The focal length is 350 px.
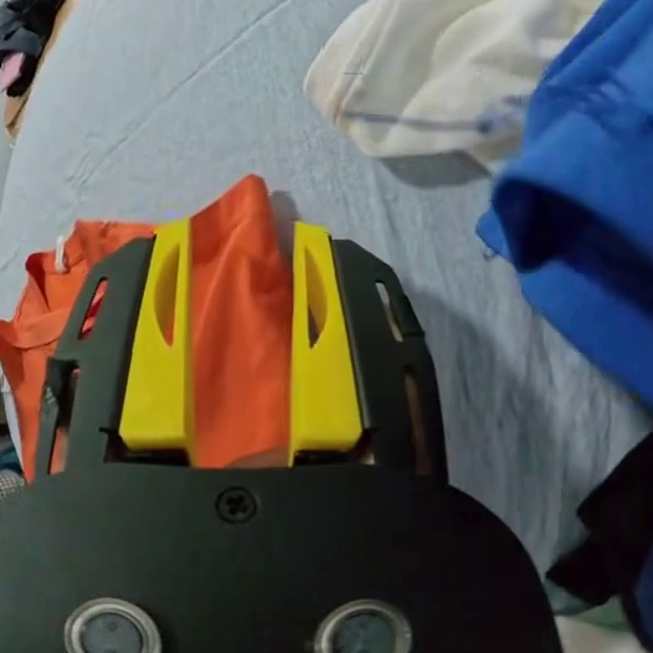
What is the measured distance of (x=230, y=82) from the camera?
25.0 cm

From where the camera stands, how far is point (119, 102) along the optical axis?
32.6cm

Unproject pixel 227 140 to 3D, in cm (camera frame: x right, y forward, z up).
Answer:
(-8.2, 25.9, 15.9)

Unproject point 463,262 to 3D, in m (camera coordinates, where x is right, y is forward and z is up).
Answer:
(0.083, 0.200, 0.034)

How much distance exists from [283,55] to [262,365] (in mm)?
251

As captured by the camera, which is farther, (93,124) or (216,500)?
(93,124)

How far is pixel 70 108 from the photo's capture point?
1.291 ft

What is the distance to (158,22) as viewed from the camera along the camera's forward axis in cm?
28.2

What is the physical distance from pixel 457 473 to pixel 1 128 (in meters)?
3.373

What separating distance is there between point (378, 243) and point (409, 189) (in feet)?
0.131

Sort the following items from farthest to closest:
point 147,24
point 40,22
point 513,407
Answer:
point 40,22 → point 147,24 → point 513,407

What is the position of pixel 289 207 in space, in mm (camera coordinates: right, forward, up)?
(-25, 242, 86)

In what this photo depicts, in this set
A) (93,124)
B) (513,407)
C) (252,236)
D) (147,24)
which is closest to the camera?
(513,407)

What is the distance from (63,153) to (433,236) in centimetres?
58.0

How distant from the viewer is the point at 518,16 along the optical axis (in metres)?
0.122

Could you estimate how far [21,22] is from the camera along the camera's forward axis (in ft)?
3.060

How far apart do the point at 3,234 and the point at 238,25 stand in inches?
32.18

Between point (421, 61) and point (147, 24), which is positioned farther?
point (147, 24)

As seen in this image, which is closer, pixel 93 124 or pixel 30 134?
pixel 93 124

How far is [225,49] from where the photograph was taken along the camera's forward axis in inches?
9.76

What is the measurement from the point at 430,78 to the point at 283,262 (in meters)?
0.156

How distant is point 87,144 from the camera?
1.208 ft

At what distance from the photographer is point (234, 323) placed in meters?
0.253
